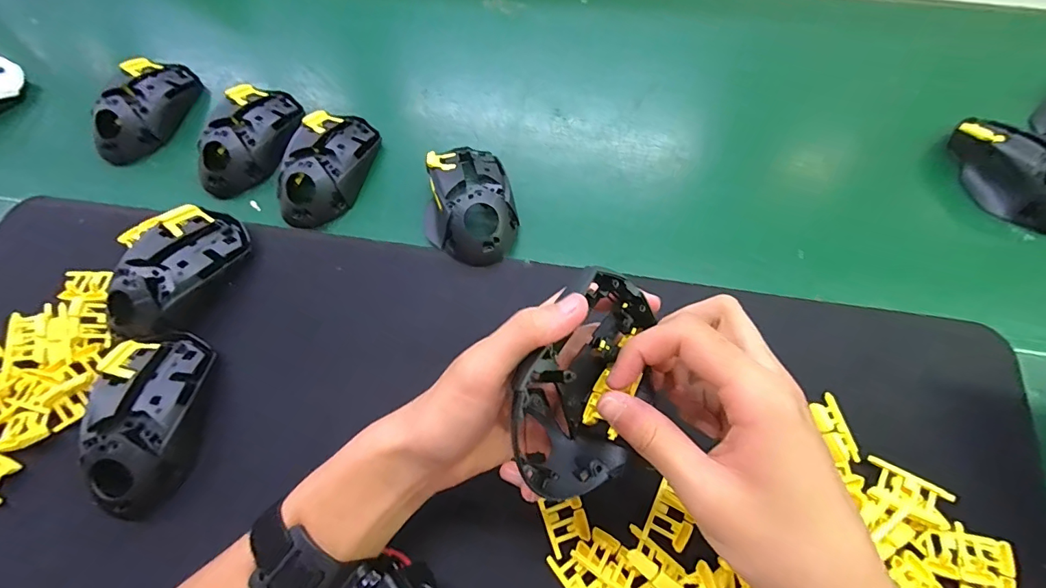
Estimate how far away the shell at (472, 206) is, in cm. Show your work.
Endpoints: (472, 148), (472, 266)
Real size: about 9.6 cm
Apparent size = 266 - 148 = 118 px
Focal length: about 460 px
Distance = focal length * real size / apparent size = 460 * 9.6 / 118 = 37.4 cm
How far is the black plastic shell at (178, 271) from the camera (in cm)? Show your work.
Endpoints: (110, 329), (237, 219)
Real size: about 12.5 cm
Apparent size = sqrt((237 - 110)^2 + (329 - 219)^2) = 168 px
Distance = focal length * real size / apparent size = 460 * 12.5 / 168 = 34.2 cm
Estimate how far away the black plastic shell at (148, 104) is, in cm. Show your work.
Endpoints: (177, 63), (112, 165)
Real size: about 11.5 cm
Apparent size = sqrt((177 - 112)^2 + (165 - 63)^2) = 121 px
Distance = focal length * real size / apparent size = 460 * 11.5 / 121 = 43.7 cm
